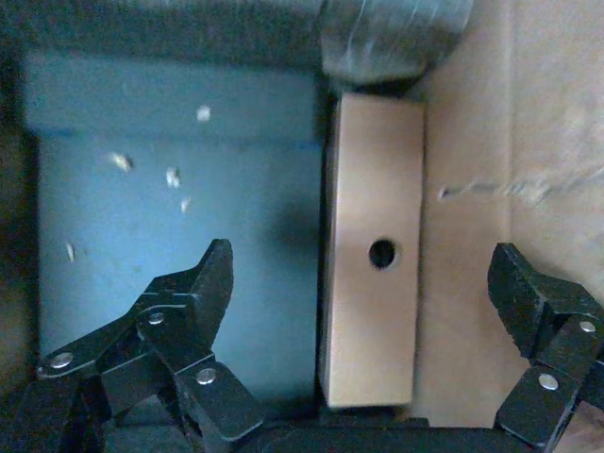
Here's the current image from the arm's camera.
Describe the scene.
A black gripper with two fingers is reaching over a tan rectangular block with a dark round hole in it. The block stands beside a dark blue-grey surface scattered with small pale bits, with brown cardboard-like material on the right. A dark grey object lies across the top.
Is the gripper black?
Yes, it is black.
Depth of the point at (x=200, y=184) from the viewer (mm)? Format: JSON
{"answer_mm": 235}
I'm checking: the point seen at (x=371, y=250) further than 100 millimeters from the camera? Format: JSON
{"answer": true}
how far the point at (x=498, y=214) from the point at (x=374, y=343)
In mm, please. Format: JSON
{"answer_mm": 98}
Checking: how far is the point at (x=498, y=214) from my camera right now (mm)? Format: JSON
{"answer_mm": 156}
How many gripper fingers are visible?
Two
